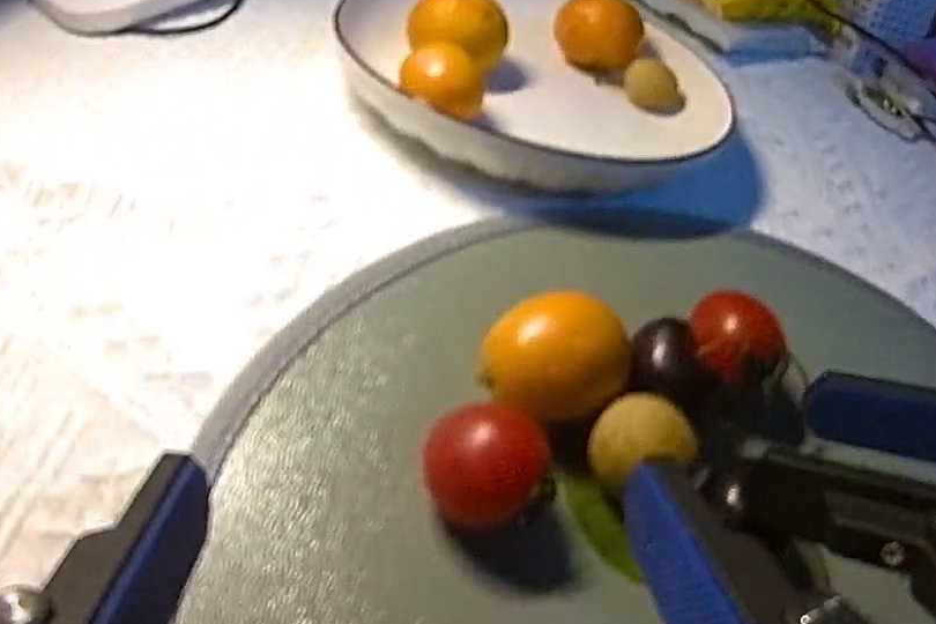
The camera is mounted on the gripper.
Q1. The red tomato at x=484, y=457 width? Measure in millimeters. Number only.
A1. 26

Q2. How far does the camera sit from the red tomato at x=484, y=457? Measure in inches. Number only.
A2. 5.5

